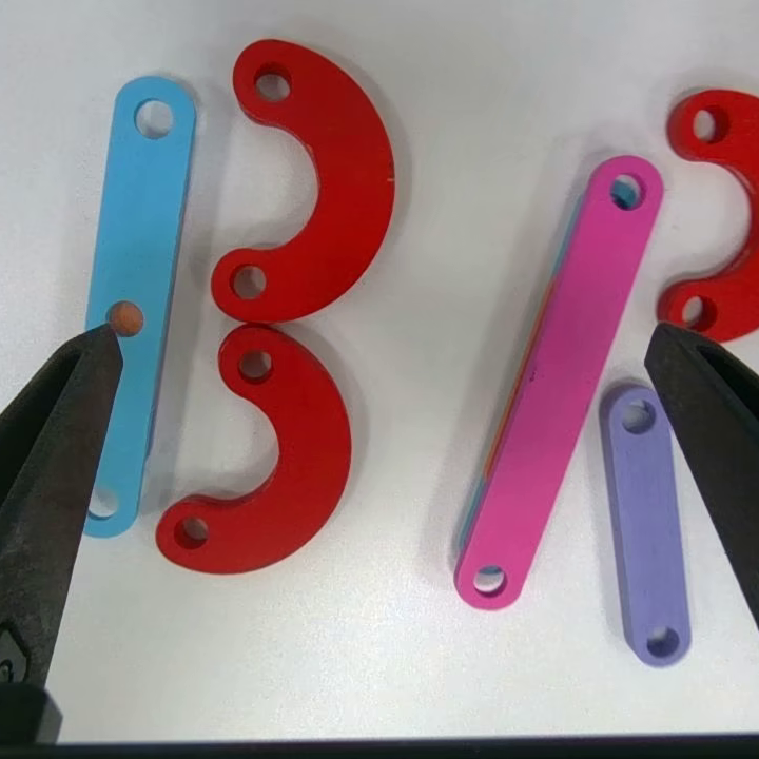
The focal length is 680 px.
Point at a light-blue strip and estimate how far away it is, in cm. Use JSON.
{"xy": [134, 306], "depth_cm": 17.8}
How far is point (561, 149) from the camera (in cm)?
18.6
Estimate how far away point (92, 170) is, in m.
0.181
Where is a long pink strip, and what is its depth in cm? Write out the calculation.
Pixel: (562, 385)
Endpoints: (477, 608), (636, 157)
Apparent span = √((636 − 477)² + (608 − 157)²) = 478 px
Physical span ≈ 13.2 cm
Depth = focal length × physical span / apparent span = 680 × 13.2 / 478 = 18.8 cm
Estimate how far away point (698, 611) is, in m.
0.211
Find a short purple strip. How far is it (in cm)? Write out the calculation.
Pixel: (645, 522)
Endpoints: (612, 528), (678, 521)
Apparent span = √((678 − 612)² + (528 − 521)²) = 66 px
Physical span ≈ 2.0 cm
Depth = focal length × physical span / apparent span = 680 × 2.0 / 66 = 20.6 cm
